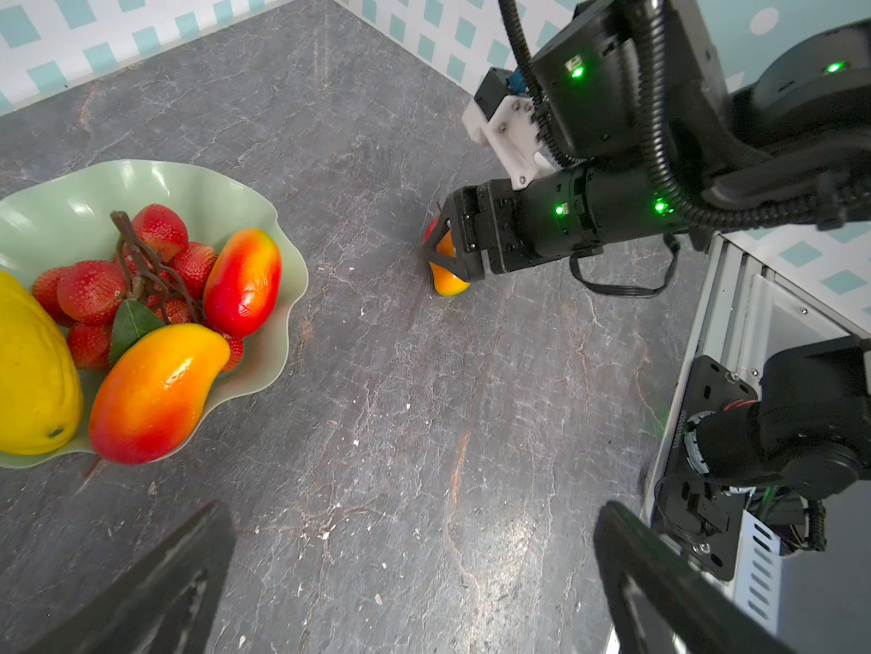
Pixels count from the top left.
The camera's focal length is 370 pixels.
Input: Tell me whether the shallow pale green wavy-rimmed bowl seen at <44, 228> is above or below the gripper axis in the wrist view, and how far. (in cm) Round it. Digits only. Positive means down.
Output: -2
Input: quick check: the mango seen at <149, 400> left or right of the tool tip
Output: left
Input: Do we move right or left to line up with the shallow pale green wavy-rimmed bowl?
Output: left
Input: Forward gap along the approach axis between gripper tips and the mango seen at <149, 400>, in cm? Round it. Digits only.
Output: 9
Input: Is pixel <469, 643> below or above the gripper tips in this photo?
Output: below
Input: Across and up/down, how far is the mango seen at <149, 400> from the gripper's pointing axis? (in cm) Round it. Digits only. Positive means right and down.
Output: (-14, 4)
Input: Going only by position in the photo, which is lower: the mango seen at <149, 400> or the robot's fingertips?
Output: the robot's fingertips
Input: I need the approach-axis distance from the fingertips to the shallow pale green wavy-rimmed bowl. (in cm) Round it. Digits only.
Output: 21
